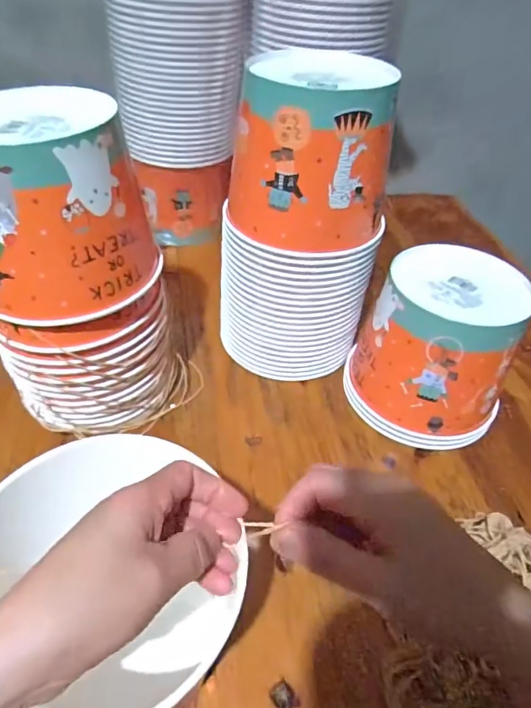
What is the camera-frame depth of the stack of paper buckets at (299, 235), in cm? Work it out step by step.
Edges: (322, 50), (286, 382)
Physical size across the line of sight ≈ 34.3 cm
Size in pixels = √((322 - 286)² + (382 - 50)²) = 334 px
Focal length ≈ 470 px
Distance from the camera = focal length · physical size / size in pixels = 470 · 34.3 / 334 = 48.3 cm
